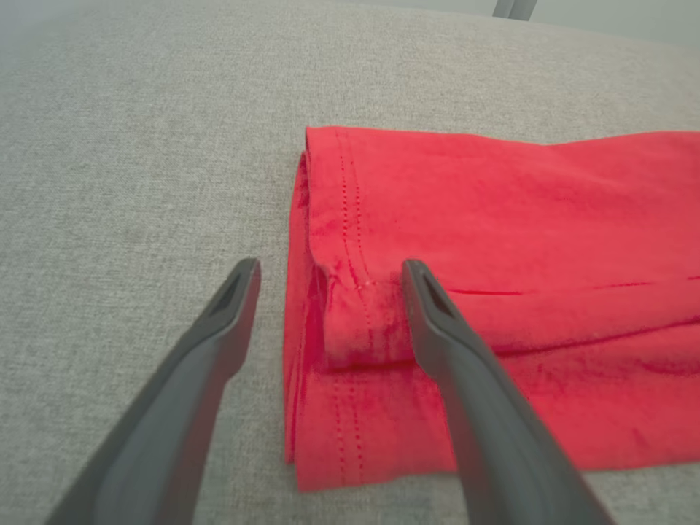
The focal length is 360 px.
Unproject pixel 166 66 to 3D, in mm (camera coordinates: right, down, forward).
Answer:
(-117, -126, 212)

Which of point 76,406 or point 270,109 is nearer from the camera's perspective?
point 76,406

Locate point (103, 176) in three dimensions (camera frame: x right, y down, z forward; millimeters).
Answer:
(-113, -40, 151)

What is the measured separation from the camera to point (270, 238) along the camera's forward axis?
142 millimetres

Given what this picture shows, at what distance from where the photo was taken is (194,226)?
141mm

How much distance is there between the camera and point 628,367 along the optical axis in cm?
12.5

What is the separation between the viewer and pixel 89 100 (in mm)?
185

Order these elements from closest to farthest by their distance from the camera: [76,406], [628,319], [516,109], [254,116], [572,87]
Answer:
1. [76,406]
2. [628,319]
3. [254,116]
4. [516,109]
5. [572,87]

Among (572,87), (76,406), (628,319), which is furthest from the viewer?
(572,87)

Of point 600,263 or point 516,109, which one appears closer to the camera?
point 600,263

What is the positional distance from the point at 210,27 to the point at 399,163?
21.4cm

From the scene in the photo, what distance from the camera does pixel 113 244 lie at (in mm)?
132

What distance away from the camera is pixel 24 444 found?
0.10 metres

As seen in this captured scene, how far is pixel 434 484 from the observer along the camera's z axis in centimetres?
10.7

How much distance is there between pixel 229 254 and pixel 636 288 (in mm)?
149

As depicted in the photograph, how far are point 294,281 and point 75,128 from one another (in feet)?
0.49

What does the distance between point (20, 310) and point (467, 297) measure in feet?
0.50

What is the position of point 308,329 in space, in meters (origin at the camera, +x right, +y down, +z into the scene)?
(-0.014, 0.022, 0.117)

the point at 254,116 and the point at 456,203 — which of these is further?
the point at 254,116

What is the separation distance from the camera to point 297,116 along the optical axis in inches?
7.44

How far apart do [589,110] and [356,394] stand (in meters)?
0.23

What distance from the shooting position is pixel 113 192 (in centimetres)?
14.6

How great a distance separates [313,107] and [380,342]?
0.474 feet
